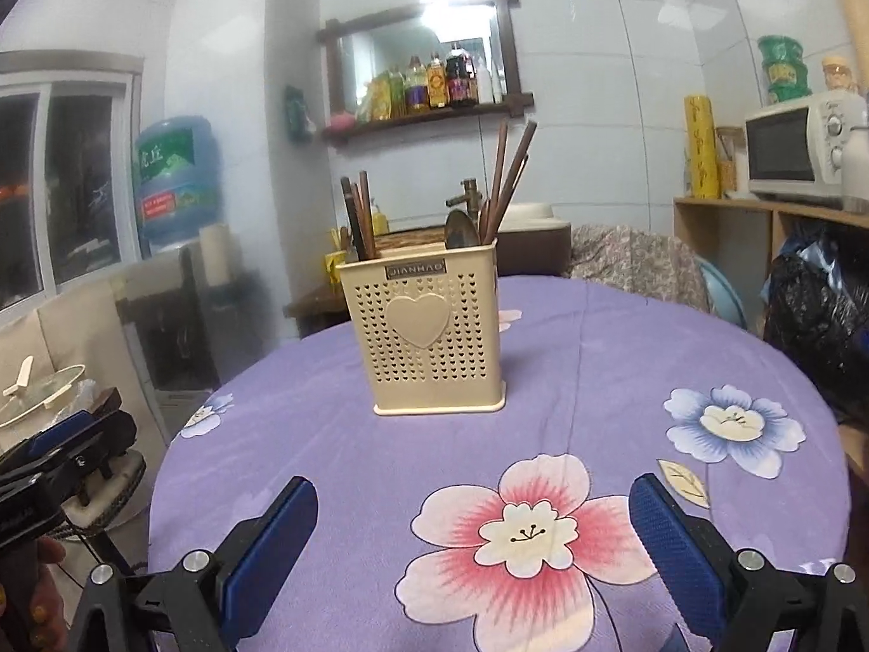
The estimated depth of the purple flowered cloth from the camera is 17.7 cm.
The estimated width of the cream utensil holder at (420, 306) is 13.0 cm.
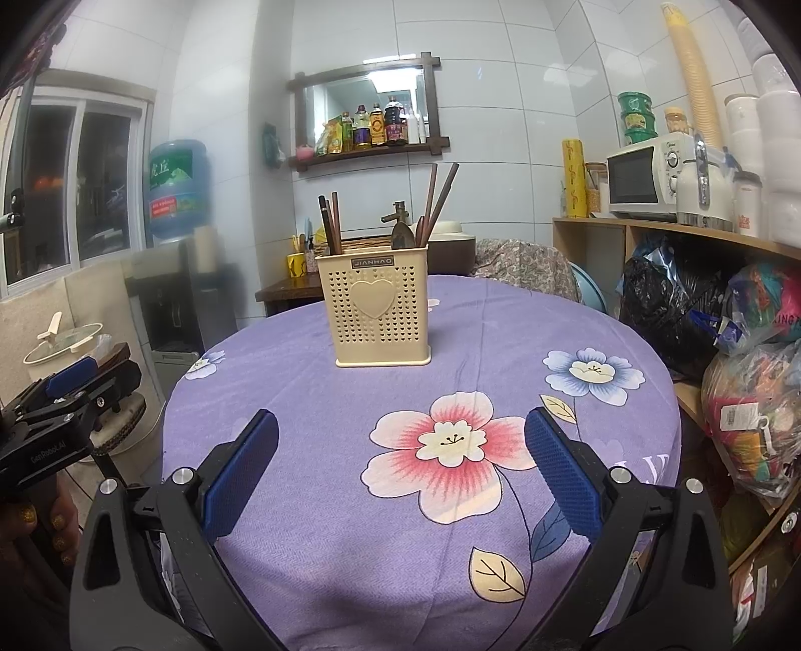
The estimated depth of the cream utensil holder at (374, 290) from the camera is 38.0 cm.
